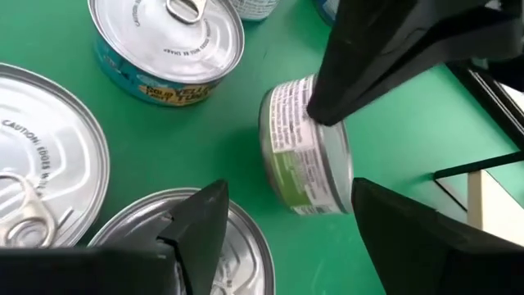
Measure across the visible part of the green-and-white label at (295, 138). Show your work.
True size ~ 7.3 cm
Endpoints: (285, 83), (310, 213)
Size in the image = sqrt((310 - 285)**2 + (213 - 83)**2) = 132 px
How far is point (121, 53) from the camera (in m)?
0.131
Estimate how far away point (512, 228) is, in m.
0.249
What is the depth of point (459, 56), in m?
0.108
